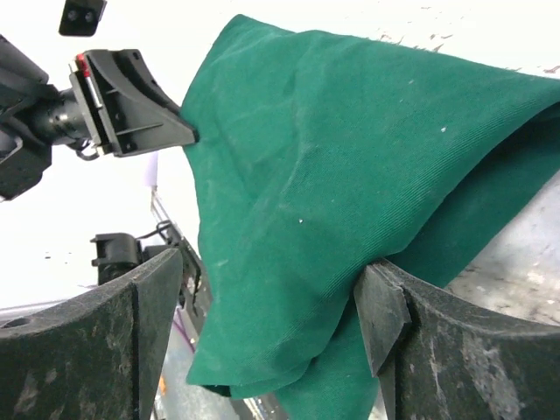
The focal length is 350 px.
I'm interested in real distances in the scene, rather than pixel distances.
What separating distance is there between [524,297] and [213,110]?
25.5cm

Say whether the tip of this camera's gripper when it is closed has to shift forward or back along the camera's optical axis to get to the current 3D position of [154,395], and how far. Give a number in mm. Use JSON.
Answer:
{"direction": "back", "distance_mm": 36}

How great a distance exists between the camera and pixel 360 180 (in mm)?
145

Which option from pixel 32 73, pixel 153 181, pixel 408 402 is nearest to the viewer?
pixel 408 402

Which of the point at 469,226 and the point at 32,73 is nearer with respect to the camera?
the point at 469,226

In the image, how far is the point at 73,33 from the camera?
0.323m

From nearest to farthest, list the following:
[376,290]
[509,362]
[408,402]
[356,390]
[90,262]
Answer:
[509,362], [408,402], [376,290], [356,390], [90,262]

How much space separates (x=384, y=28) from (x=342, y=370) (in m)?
0.215

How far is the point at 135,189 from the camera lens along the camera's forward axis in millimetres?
851

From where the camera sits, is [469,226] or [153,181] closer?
[469,226]

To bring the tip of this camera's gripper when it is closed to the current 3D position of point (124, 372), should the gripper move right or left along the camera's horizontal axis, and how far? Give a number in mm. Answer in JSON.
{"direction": "left", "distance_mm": 35}

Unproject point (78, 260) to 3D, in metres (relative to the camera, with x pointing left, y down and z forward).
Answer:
(0.321, 0.077, 0.540)

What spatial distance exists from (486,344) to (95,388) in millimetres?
79

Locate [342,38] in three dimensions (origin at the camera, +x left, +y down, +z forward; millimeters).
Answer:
(-35, -99, 195)

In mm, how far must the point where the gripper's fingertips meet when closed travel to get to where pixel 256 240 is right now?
41

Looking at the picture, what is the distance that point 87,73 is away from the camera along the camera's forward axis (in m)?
0.317

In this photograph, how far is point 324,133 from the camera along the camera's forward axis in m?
0.169

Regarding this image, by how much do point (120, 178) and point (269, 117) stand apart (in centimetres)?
69.7

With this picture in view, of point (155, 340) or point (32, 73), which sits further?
point (32, 73)

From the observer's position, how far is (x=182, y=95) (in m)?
0.629

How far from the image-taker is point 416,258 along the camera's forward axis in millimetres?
155

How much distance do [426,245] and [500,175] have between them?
0.136 feet

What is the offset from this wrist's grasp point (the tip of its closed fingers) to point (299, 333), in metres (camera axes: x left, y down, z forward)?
(-0.016, 0.041, 0.018)

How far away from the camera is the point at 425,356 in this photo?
0.076 metres

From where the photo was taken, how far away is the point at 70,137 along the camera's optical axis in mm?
369

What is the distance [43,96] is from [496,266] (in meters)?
0.423

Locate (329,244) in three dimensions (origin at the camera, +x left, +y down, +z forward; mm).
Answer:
(-21, 14, 149)
